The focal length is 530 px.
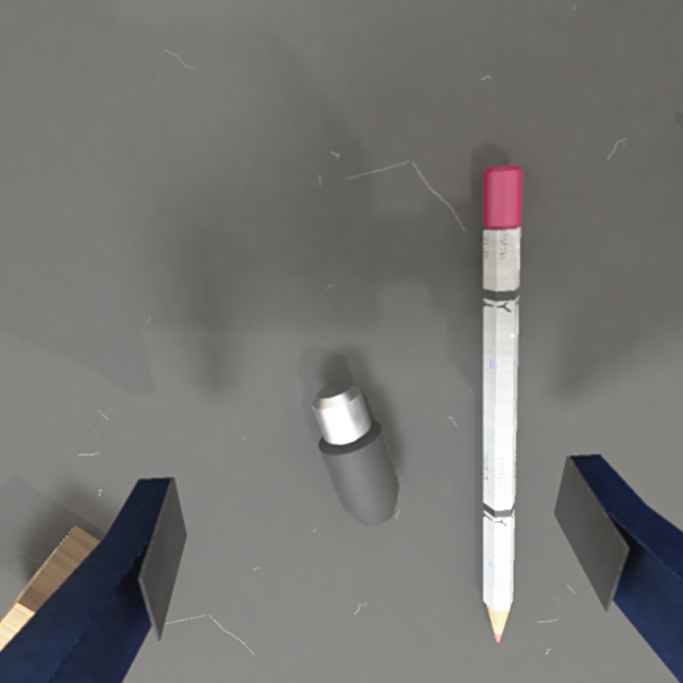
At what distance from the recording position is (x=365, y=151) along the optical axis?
128 mm

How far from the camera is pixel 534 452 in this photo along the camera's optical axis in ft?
0.505

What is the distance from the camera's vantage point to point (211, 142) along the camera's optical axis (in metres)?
0.128

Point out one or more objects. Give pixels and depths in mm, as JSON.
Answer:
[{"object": "pencil", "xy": [500, 382], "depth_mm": 138}, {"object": "plug", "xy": [355, 454], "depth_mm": 135}]

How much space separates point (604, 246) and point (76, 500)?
0.165 meters

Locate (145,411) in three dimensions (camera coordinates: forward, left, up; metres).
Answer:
(0.151, 0.056, -0.020)

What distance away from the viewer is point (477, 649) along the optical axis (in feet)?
0.584

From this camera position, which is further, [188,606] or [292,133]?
[188,606]

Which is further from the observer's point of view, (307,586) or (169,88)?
(307,586)

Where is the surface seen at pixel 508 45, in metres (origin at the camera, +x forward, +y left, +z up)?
(0.120, -0.038, 0.068)

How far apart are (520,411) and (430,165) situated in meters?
0.072

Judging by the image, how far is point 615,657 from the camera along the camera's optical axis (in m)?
0.178

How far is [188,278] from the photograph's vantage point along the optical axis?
139 millimetres

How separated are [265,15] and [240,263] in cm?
5.7

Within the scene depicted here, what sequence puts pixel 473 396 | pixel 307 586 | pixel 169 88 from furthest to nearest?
pixel 307 586, pixel 473 396, pixel 169 88

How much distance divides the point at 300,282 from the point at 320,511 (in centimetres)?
7.1

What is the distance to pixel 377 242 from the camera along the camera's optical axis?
0.135 metres

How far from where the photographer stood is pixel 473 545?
165 mm
